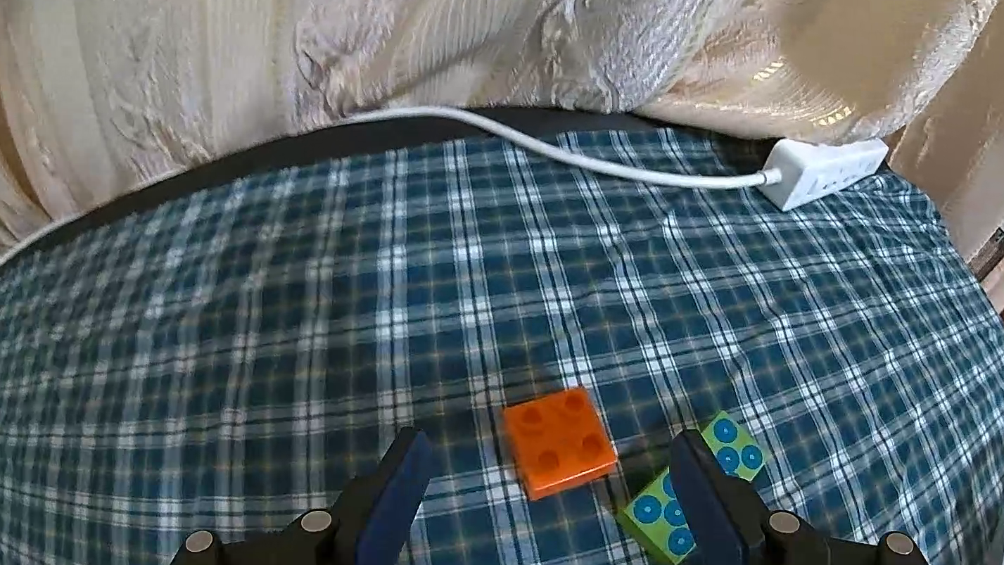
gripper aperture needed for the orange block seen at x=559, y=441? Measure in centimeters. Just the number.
3.2
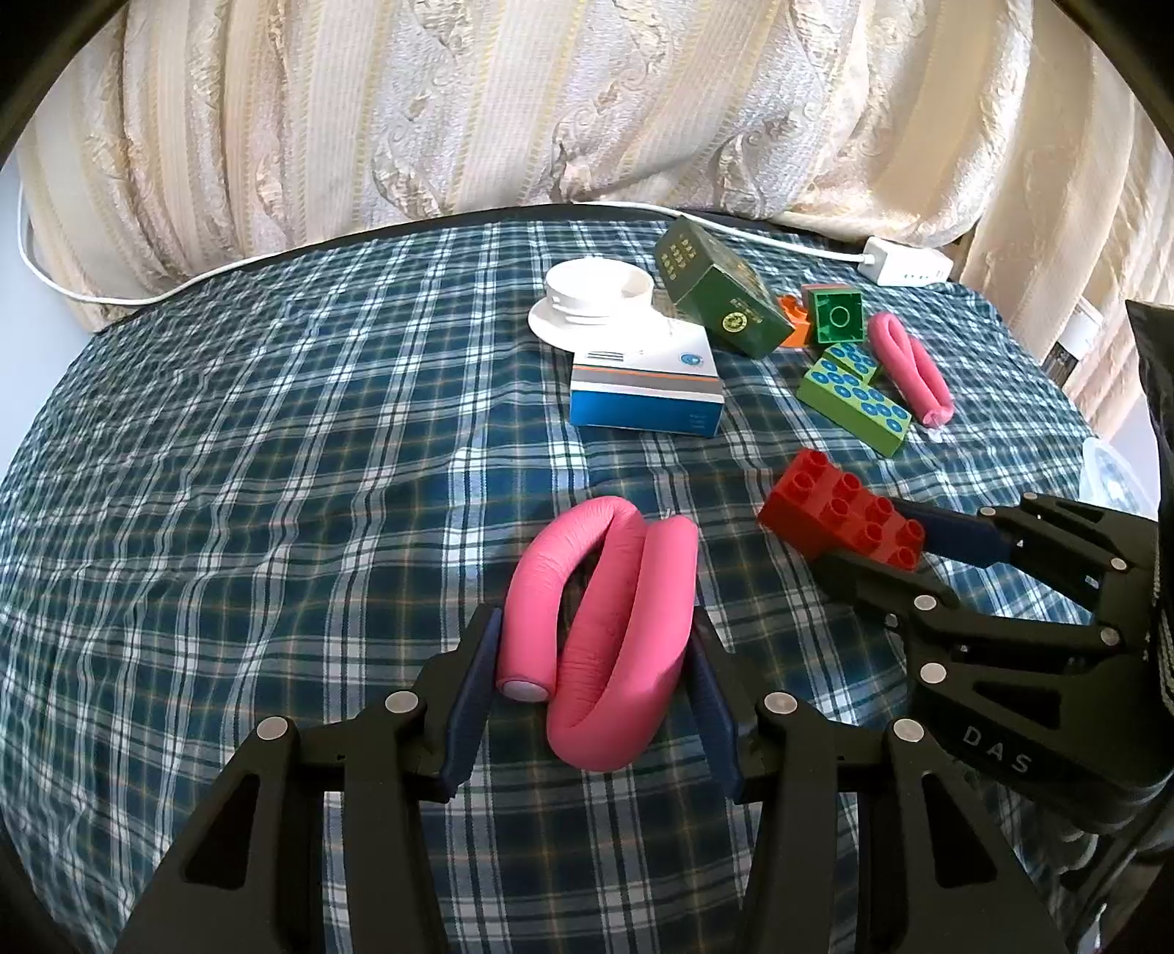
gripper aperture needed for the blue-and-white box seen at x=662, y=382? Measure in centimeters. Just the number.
6.3
